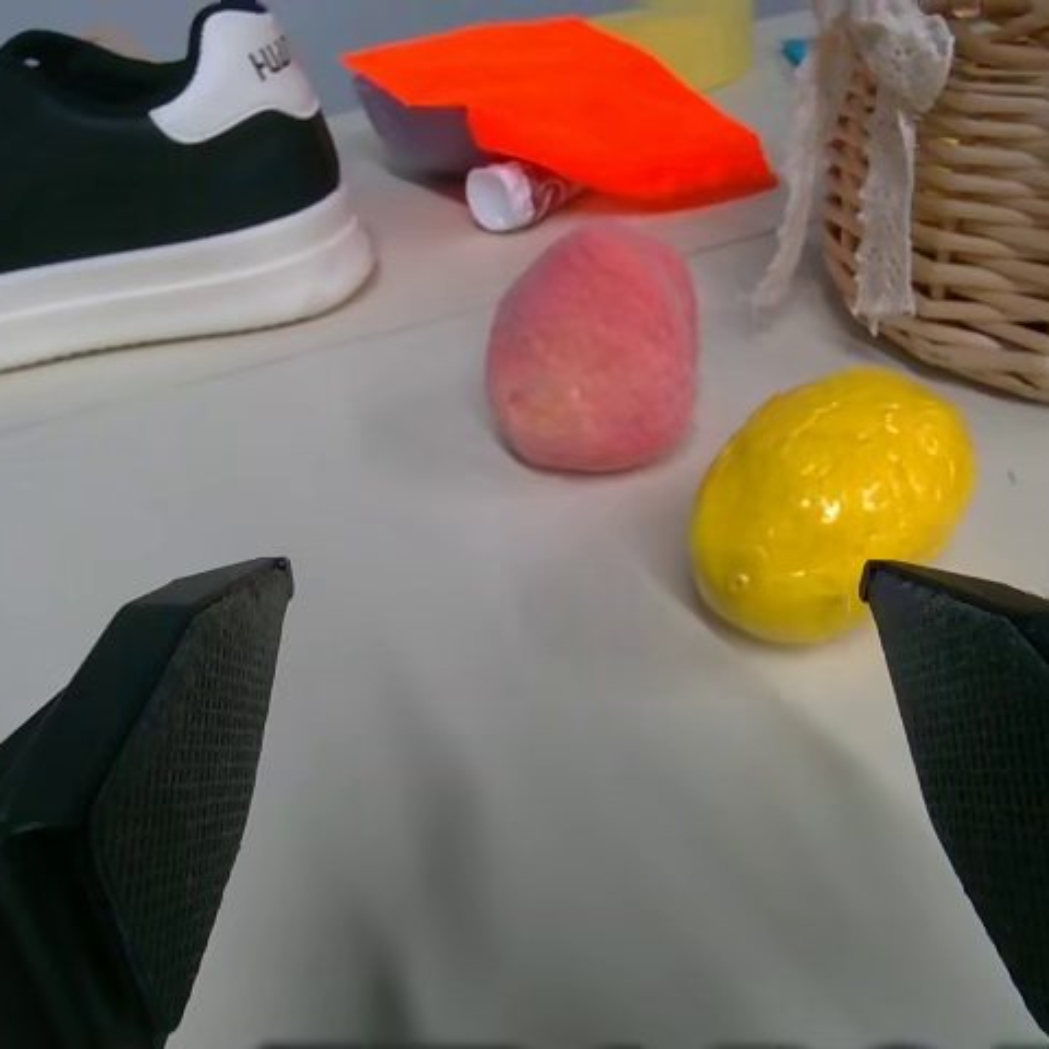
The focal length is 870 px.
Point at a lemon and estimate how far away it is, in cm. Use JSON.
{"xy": [853, 470], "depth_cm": 16.9}
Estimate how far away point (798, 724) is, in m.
0.17
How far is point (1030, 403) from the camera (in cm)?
25.1
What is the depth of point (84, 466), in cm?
29.1
